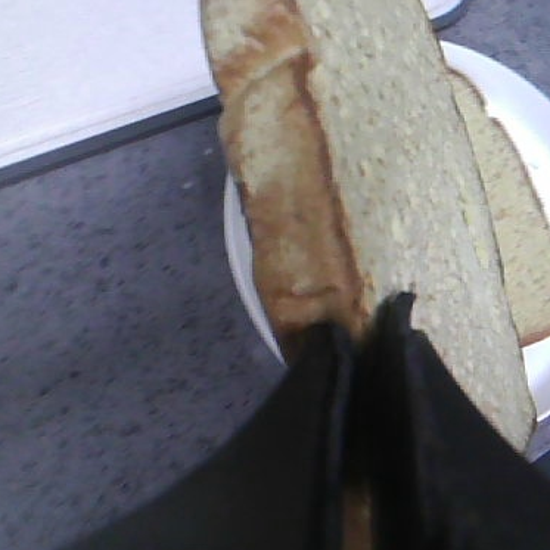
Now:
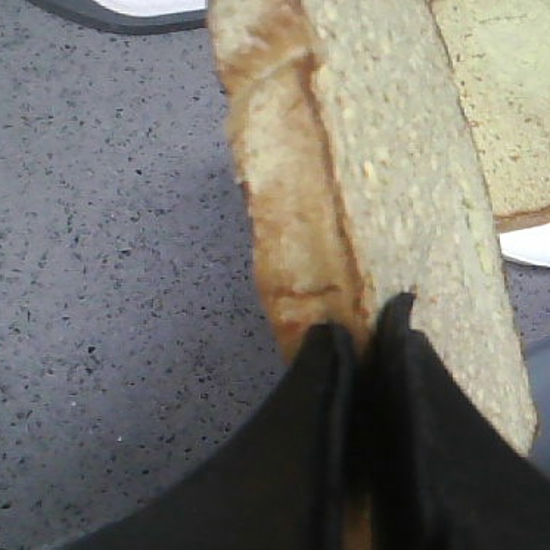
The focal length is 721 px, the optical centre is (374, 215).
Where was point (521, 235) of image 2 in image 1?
hidden
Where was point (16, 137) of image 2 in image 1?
out of view
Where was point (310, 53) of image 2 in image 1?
moved
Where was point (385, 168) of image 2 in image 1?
moved
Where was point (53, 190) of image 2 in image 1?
out of view
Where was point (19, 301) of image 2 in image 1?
out of view
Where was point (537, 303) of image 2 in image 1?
hidden
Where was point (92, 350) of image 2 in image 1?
out of view
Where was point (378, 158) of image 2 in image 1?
moved
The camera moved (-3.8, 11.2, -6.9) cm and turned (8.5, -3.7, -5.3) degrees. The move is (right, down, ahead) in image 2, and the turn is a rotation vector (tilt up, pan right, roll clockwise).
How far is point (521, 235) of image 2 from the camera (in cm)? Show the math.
Same point in image 1: hidden, so can't triangulate
Depth: about 35.6 cm
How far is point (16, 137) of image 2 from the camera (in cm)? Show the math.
Same point in image 1: out of view, so can't triangulate
Depth: about 30.7 cm
